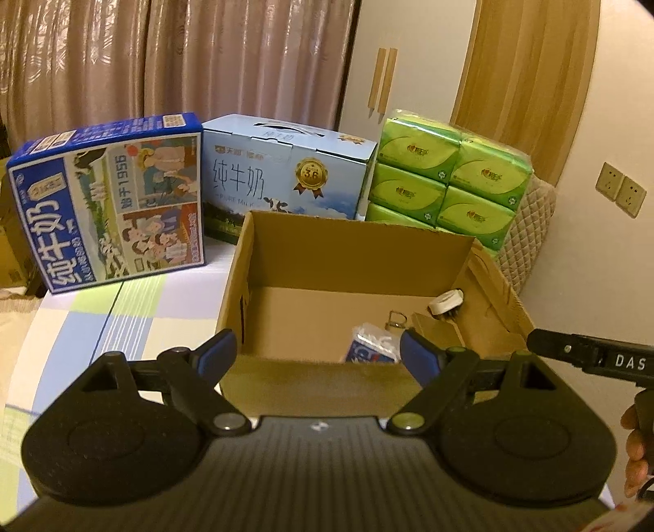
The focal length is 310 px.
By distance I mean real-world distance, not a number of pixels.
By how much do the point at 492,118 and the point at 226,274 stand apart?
2.123ft

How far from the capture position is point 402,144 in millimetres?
461

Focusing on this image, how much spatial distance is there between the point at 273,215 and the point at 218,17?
45.43 inches

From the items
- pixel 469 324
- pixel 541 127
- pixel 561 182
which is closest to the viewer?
pixel 469 324

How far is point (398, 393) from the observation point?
0.853ft

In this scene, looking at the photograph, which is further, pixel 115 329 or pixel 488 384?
pixel 115 329

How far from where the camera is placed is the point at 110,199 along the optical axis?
31.8cm

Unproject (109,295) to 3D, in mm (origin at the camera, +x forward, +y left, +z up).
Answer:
(372, 312, -53)

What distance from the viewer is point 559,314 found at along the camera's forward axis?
0.73 meters

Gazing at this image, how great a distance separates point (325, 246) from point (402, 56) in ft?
2.24

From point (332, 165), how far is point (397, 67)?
61.1cm

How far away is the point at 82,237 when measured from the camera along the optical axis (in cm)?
32.2

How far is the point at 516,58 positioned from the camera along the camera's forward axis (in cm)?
46.7

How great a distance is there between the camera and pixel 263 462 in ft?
0.15

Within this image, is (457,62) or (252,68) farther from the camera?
(252,68)

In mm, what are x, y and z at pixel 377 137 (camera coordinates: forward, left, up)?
(904, -185, 388)

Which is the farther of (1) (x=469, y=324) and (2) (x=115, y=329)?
(1) (x=469, y=324)

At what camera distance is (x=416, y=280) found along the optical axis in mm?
455

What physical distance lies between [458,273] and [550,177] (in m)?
0.61

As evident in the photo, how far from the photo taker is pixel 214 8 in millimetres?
881

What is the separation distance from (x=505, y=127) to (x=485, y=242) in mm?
337

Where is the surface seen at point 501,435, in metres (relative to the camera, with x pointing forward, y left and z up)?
(0.048, -0.039, -0.037)

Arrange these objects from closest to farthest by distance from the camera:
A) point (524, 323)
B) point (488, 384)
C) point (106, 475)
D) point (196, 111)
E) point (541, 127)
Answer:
point (106, 475) < point (488, 384) < point (524, 323) < point (541, 127) < point (196, 111)
